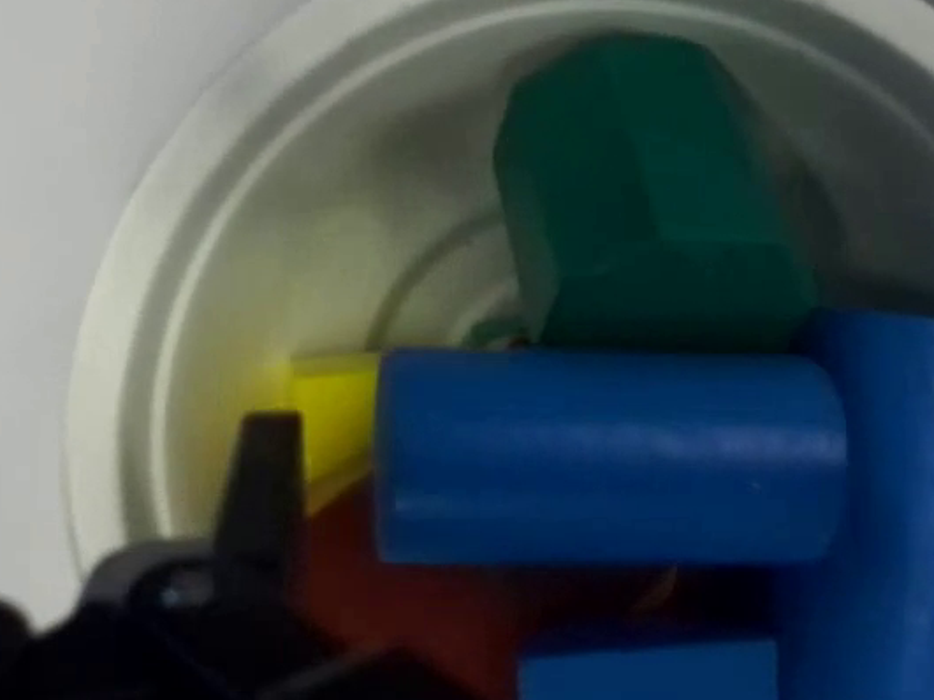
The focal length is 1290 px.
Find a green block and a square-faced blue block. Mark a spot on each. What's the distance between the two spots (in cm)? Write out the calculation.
Green block: pixel (656, 255), depth ≈ 18.2 cm
Square-faced blue block: pixel (627, 686), depth ≈ 19.5 cm
Gap across the image ≈ 6.4 cm
Depth gap = 19.5 - 18.2 = 1.3 cm
Total distance = √(gap across the image² + depth gap²) = √(6.4² + 1.3²) = 6.5 cm
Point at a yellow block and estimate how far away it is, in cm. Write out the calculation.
Pixel: (329, 379)
Edges: (332, 356), (332, 496)
Size in the image = 496 - 356 = 140 px
True size ≈ 2.3 cm
Distance from the camera = focal length · true size / size in the image = 1290 · 2.3 / 140 = 21.2 cm
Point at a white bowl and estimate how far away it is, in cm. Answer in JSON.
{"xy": [305, 238], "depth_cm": 20.5}
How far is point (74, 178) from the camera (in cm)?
24.3
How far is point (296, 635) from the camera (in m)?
0.11
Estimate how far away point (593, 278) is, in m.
0.19
